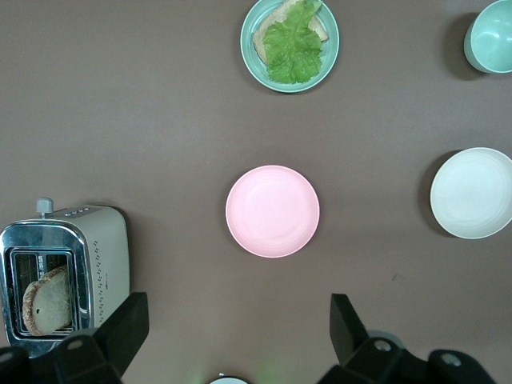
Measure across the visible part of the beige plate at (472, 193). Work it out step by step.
True size ≈ 19.4 cm
Edges: (470, 148), (470, 238)
Size in pixels = 238 - 148 = 90 px
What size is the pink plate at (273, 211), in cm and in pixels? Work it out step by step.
True size ≈ 20.1 cm
Edges: (272, 165), (272, 258)
Size in pixels = 258 - 165 = 93 px
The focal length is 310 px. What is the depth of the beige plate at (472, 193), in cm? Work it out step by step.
Depth = focal length * true size / size in pixels = 310 * 19.4 / 90 = 66.8 cm
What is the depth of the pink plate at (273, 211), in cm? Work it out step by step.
Depth = focal length * true size / size in pixels = 310 * 20.1 / 93 = 67.0 cm
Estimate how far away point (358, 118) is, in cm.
66.3
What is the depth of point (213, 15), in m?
0.635
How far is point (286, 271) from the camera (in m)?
0.701
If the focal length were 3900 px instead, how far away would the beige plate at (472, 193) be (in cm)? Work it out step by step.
Depth = focal length * true size / size in pixels = 3900 * 19.4 / 90 = 840.7 cm
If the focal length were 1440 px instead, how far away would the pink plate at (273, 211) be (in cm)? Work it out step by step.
Depth = focal length * true size / size in pixels = 1440 * 20.1 / 93 = 311.2 cm
